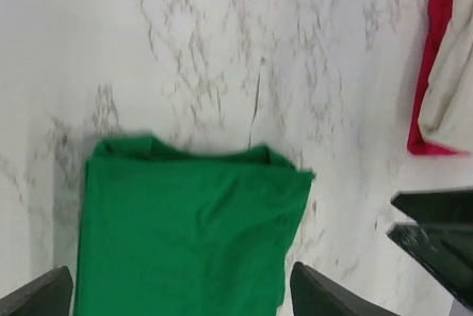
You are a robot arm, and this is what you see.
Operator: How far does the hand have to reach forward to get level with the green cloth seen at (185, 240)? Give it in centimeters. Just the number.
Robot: 14.7
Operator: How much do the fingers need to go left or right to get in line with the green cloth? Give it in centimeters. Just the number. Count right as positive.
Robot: 0.4
